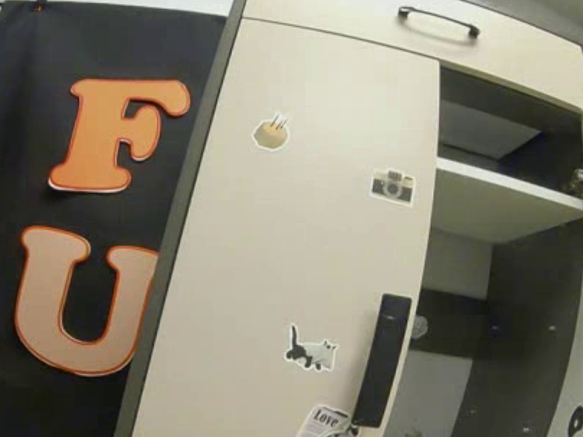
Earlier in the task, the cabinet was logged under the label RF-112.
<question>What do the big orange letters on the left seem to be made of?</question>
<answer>Paper or thin card</answer>
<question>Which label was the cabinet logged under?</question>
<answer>RF-112</answer>
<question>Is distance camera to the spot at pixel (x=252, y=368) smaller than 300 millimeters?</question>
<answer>No</answer>
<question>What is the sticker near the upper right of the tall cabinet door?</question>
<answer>It is a sticker of a camera.</answer>
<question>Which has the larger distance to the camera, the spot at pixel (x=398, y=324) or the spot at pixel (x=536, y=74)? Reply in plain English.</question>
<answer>Probably the spot at pixel (x=536, y=74).</answer>
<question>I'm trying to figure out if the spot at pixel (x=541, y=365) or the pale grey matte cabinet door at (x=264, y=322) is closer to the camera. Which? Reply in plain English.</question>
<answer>The pale grey matte cabinet door at (x=264, y=322) is closer to the camera.</answer>
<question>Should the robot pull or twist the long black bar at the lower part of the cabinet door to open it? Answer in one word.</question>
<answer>Pull</answer>
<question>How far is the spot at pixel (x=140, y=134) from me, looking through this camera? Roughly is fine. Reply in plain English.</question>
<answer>Depth: 904 millimeters.</answer>
